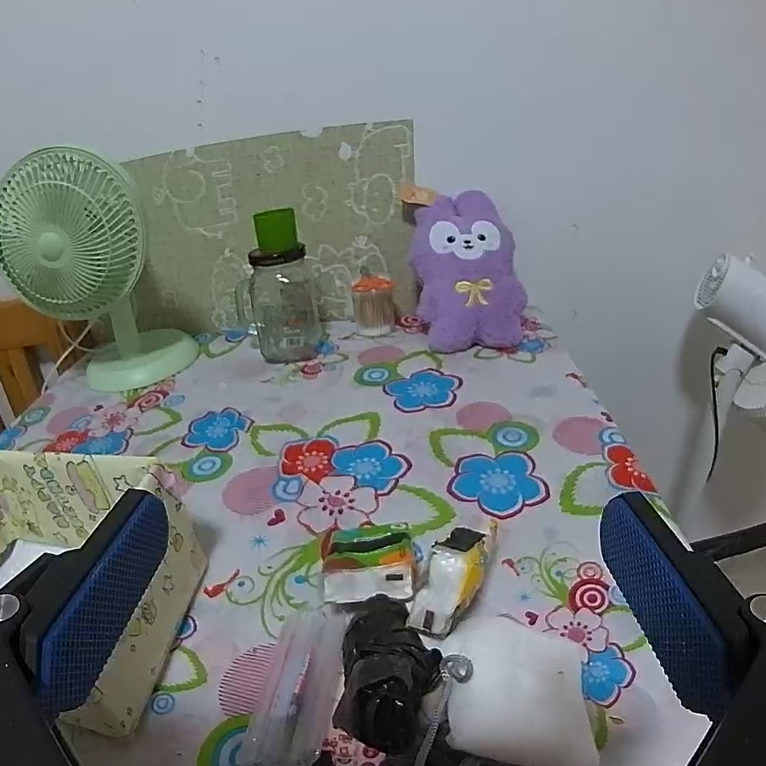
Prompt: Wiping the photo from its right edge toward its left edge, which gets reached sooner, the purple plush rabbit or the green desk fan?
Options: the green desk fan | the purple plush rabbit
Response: the purple plush rabbit

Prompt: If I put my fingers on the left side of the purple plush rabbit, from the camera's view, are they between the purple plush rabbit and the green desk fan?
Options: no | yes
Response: yes

